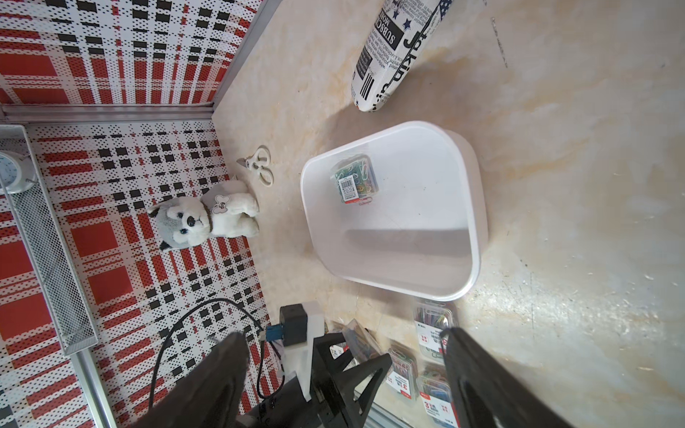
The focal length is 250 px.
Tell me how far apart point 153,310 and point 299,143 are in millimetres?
619

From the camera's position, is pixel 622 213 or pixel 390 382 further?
pixel 390 382

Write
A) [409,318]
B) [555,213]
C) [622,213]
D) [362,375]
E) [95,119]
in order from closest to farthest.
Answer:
[622,213]
[555,213]
[362,375]
[409,318]
[95,119]

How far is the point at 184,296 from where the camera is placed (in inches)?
28.80

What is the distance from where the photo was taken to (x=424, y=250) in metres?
0.316

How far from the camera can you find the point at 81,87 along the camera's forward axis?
54.7 centimetres

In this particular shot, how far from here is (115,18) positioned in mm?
418

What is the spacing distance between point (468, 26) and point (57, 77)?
76.0 cm

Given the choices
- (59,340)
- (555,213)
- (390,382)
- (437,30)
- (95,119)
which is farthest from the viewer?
(95,119)

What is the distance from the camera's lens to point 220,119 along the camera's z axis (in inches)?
28.18

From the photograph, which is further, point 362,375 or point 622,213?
point 362,375

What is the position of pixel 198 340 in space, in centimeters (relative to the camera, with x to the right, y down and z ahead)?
(-43.6, 35.6, 74.4)

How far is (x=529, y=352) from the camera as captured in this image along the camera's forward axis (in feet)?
0.836

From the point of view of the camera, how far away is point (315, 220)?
0.392 metres

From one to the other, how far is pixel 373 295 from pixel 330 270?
95mm

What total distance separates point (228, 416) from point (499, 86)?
11.17 inches

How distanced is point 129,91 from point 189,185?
261mm

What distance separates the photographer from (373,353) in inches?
12.81

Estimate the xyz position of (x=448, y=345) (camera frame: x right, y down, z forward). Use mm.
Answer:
(41, 47, 94)

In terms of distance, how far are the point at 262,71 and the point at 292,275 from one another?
434 mm

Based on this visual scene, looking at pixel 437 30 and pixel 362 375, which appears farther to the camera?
pixel 362 375

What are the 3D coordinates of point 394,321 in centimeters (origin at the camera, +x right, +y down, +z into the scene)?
(8.3, 15.8, 39.0)

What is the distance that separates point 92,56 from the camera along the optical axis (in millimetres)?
478
